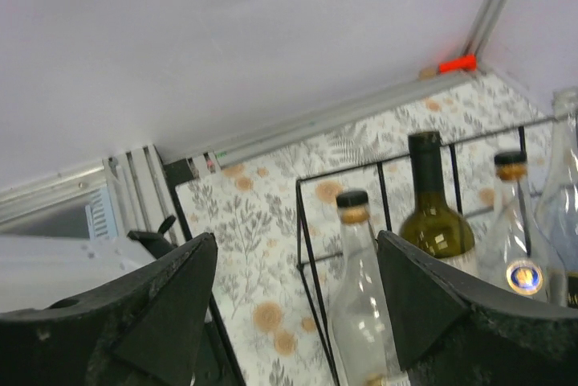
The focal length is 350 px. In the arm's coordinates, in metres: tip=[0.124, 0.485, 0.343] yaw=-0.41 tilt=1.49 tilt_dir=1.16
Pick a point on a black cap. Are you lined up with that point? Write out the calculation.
Black cap: pixel (352, 197)
Going straight down, the gripper lands at: (300, 369)
Error right in the image ≈ 0.047 m
Error up in the image ≈ 0.105 m
Image right, in the arm's axes = (cos(yaw), sin(yaw)) = (cos(-0.41), sin(-0.41)) = (0.917, -0.399)
Image up, in the arm's axes = (-sin(yaw), cos(yaw)) = (0.399, 0.917)
Move = error right × image right + error up × image up = 0.047 × (0.917, -0.399) + 0.105 × (0.399, 0.917) = (0.085, 0.078) m
Goal = tip + move = (0.124, 0.485) + (0.085, 0.078) = (0.209, 0.563) m
Distance to move = √(0.085² + 0.078²) = 0.115 m
Lined up (within 0.02 m)? 0.115 ≥ 0.02, so no
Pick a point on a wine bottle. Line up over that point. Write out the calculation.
Wine bottle: pixel (435, 228)
Going straight down, the gripper lands at: (300, 369)
Error right in the image ≈ 0.131 m
Error up in the image ≈ 0.096 m
Image right, in the arm's axes = (cos(yaw), sin(yaw)) = (cos(-0.41), sin(-0.41)) = (0.917, -0.399)
Image up, in the arm's axes = (-sin(yaw), cos(yaw)) = (0.399, 0.917)
Move = error right × image right + error up × image up = 0.131 × (0.917, -0.399) + 0.096 × (0.399, 0.917) = (0.158, 0.036) m
Goal = tip + move = (0.124, 0.485) + (0.158, 0.036) = (0.282, 0.521) m
Distance to move = √(0.158² + 0.036²) = 0.162 m
Already lined up (within 0.02 m)? 0.162 ≥ 0.02, so no
